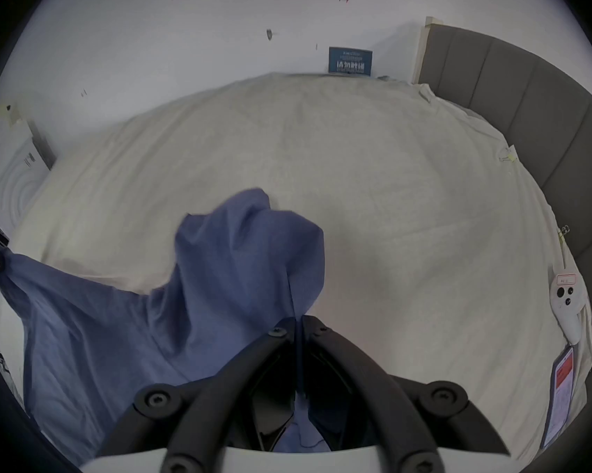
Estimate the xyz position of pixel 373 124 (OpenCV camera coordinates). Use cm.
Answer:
(13.4, -19.6, 29.2)

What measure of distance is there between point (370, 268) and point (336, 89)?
0.491 metres

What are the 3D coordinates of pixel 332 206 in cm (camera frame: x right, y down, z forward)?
(3.7, -3.1, 20.0)

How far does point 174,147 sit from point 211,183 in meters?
0.166

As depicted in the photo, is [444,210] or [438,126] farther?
[438,126]

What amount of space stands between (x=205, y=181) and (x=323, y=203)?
6.10 inches

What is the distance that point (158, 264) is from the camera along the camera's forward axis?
0.581 ft

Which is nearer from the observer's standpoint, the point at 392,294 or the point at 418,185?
the point at 392,294

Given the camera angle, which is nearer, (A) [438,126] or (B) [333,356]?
(B) [333,356]

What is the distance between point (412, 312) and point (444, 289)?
0.042 metres

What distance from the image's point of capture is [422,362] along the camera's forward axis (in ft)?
0.387

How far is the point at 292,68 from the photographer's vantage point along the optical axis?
1.946ft

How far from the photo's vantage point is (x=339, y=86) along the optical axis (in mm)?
446

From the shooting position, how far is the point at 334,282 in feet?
0.526

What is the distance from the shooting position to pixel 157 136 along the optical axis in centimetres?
34.8

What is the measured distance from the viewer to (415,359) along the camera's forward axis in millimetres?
121

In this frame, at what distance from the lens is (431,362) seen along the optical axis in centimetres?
11.6

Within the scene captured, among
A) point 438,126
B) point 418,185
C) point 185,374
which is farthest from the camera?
point 438,126

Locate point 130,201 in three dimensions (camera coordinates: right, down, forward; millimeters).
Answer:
(-253, -52, 232)

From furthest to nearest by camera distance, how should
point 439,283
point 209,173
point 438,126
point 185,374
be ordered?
point 438,126 → point 209,173 → point 439,283 → point 185,374

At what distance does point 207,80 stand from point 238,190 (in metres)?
0.743

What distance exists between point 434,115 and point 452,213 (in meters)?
0.324

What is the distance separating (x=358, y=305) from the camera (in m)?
0.149
